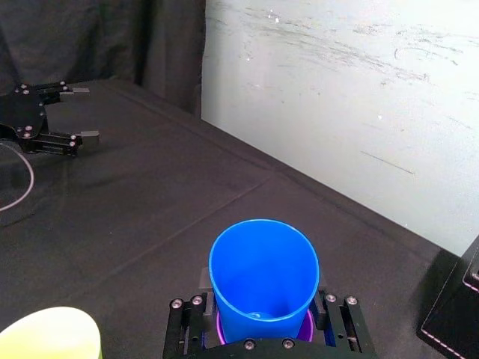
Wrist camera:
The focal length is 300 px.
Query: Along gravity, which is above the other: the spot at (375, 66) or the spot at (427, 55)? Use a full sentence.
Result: The one that's higher is the spot at (427, 55).
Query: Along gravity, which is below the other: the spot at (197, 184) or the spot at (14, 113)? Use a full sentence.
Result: The one that's lower is the spot at (197, 184).
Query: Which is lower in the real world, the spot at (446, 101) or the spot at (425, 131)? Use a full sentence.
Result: Of the spot at (446, 101) and the spot at (425, 131), the spot at (425, 131) is lower.
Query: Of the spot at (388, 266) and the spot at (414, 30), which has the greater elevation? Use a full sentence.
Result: The one that's higher is the spot at (414, 30).
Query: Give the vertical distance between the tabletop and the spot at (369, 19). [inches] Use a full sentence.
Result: The spot at (369, 19) is 8.3 inches above the tabletop.
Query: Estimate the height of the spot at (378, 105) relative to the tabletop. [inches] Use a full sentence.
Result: Measured up from the tabletop, the spot at (378, 105) is at 2.4 inches.
